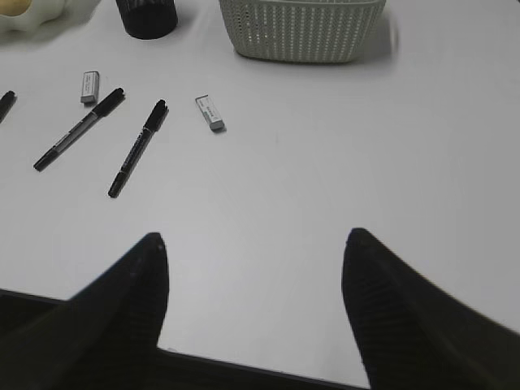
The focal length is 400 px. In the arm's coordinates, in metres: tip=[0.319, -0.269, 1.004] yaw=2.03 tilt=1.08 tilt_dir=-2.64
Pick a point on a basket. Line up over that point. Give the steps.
Basket: pixel (301, 29)
Where the gripper would land: below the picture
Gap right in the picture ≈ 0.048 m
Gap up in the picture ≈ 0.376 m
Picture right, in the arm's axes = (cos(yaw), sin(yaw)) = (cos(2.03), sin(2.03)) = (-0.443, 0.896)
Picture up, in the arm's axes = (-sin(yaw), cos(yaw)) = (-0.896, -0.443)
Move = gap right * picture right + gap up * picture up = 0.048 * (-0.443, 0.896) + 0.376 * (-0.896, -0.443) = (-0.358, -0.124) m
Target = tip + move = (0.319, -0.269) + (-0.358, -0.124) = (-0.039, -0.393) m
Distance to move = sqrt((-0.358)^2 + (-0.124)^2) = 0.379 m
Lined up to begin with (within 0.02 m)? 0.379 >= 0.02, so no
